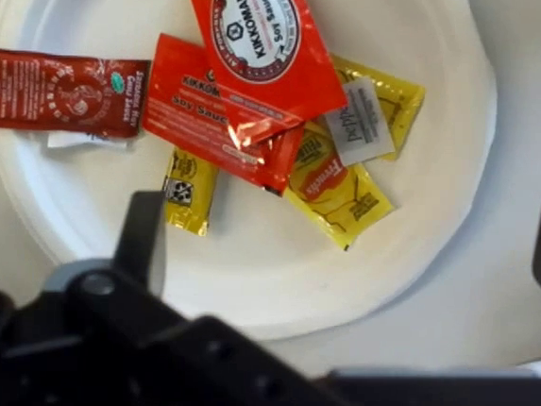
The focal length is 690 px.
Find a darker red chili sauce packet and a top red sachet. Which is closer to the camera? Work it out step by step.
Darker red chili sauce packet: pixel (43, 91), depth ≈ 31.2 cm
Top red sachet: pixel (270, 59), depth ≈ 28.3 cm
Depths: 28.3 < 31.2
Closer to the camera: top red sachet
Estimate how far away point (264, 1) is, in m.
0.290
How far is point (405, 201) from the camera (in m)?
0.322
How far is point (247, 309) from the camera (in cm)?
34.1
